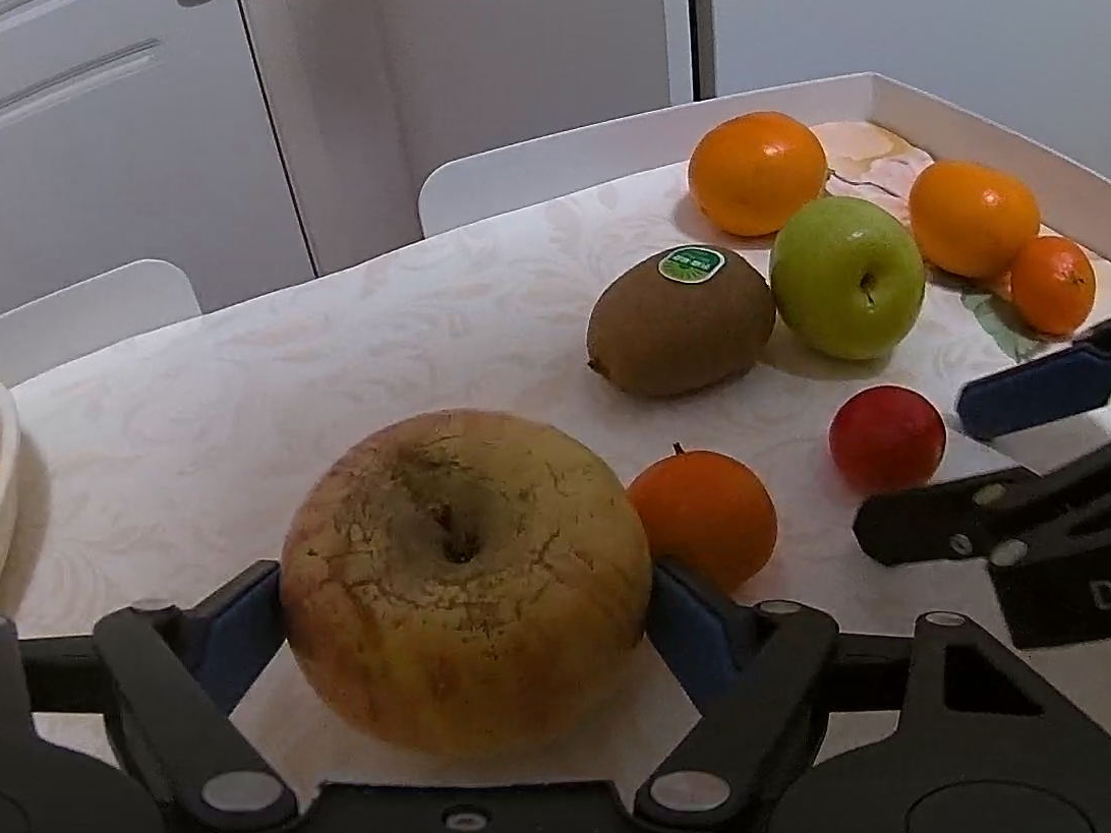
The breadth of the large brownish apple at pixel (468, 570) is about 6.5 cm.
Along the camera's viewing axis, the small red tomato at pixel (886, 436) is 18.0 cm out.
